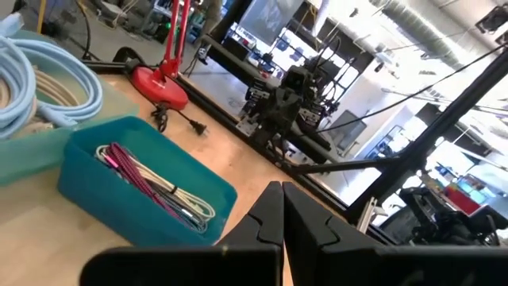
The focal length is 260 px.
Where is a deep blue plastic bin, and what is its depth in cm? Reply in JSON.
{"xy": [90, 185], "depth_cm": 25.4}
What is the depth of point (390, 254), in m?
0.035
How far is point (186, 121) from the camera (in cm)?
61.6
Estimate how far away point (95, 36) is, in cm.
270.3
